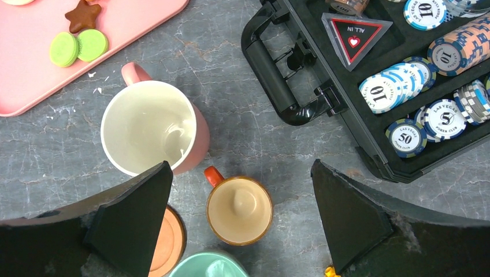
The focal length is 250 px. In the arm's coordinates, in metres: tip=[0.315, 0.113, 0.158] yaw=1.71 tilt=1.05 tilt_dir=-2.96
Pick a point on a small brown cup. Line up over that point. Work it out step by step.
Small brown cup: at (238, 210)
Spot straight below the gripper: (251, 173)
Error right in the image: about -0.014 m
Error up in the image: about -0.043 m
Image right, in the arm's axes = (cos(yaw), sin(yaw)) = (cos(1.71), sin(1.71)) = (-0.139, 0.990)
Image up, in the arm's axes = (-sin(yaw), cos(yaw)) = (-0.990, -0.139)
Move = error right * image right + error up * image up = -0.014 * (-0.139, 0.990) + (-0.043) * (-0.990, -0.139) = (0.045, -0.008) m
Target = tip + move = (0.315, 0.113) + (0.045, -0.008) = (0.360, 0.105) m
Distance to move = sqrt(0.045^2 + (-0.008)^2) = 0.046 m
Lined up to begin with (within 0.02 m)? 0.046 >= 0.02, so no
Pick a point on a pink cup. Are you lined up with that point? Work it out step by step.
Pink cup: at (150, 127)
Spot straight below the gripper: (251, 173)
Error right in the image: about -0.107 m
Error up in the image: about 0.048 m
Image right, in the arm's axes = (cos(yaw), sin(yaw)) = (cos(1.71), sin(1.71)) = (-0.139, 0.990)
Image up, in the arm's axes = (-sin(yaw), cos(yaw)) = (-0.990, -0.139)
Move = error right * image right + error up * image up = -0.107 * (-0.139, 0.990) + 0.048 * (-0.990, -0.139) = (-0.033, -0.113) m
Target = tip + move = (0.315, 0.113) + (-0.033, -0.113) = (0.282, 0.000) m
Distance to move = sqrt((-0.033)^2 + (-0.113)^2) = 0.118 m
Lined up (within 0.02 m)? 0.118 >= 0.02, so no
